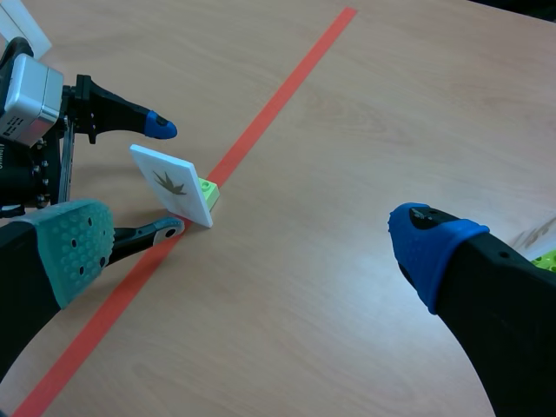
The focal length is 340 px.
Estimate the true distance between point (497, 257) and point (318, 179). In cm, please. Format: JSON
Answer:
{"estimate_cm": 29}
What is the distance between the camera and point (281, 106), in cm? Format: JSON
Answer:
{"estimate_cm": 42}
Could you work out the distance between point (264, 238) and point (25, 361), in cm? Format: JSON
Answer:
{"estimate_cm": 24}
